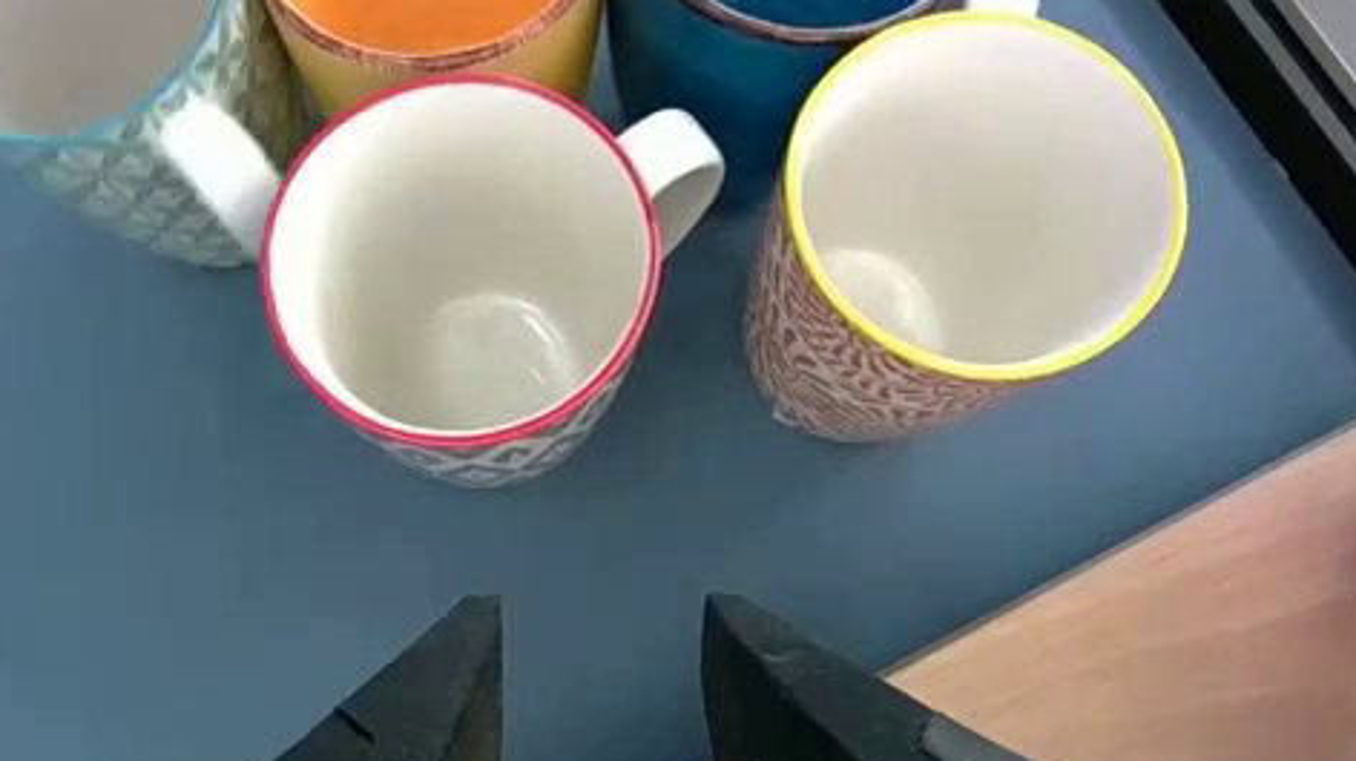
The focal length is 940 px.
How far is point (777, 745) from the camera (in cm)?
8.0
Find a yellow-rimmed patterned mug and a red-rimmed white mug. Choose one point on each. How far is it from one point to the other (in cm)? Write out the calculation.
Yellow-rimmed patterned mug: pixel (972, 248), depth ≈ 26.1 cm
Red-rimmed white mug: pixel (478, 222), depth ≈ 25.4 cm
Difference in the image plane ≈ 13.8 cm
Depth difference = 26.1 − 25.4 = 0.7 cm
Total distance = √(difference in the image plane² + depth difference²) = √(13.8² + 0.7²) = 13.8 cm
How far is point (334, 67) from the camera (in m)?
0.224
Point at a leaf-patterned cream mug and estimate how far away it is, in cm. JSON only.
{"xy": [58, 61], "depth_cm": 24.3}
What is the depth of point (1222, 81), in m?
0.319
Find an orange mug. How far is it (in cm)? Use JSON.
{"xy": [377, 30], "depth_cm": 23.0}
